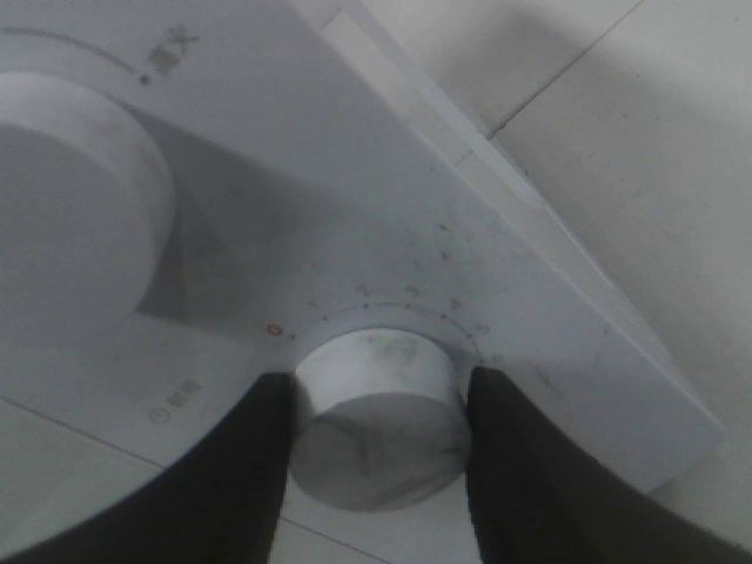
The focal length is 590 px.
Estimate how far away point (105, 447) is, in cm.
12.8
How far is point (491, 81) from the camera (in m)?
0.425
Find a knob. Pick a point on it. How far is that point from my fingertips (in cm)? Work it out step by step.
Where the fingertips would meet: pixel (377, 411), depth ≈ 12.0 cm
Knob: pixel (87, 196), depth ≈ 7.9 cm
Ahead = object depth - fingertip depth = 7.9 - 12.0 = -4.1 cm
Right of the fingertips ≈ -3.9 cm
Down from the fingertips ≈ -4.0 cm
Total distance = sqrt(ahead^2 + right^2 + down^2) = sqrt((-4.1)^2 + (-3.9)^2 + (-4.0)^2) = 6.9 cm
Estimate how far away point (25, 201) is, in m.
0.079
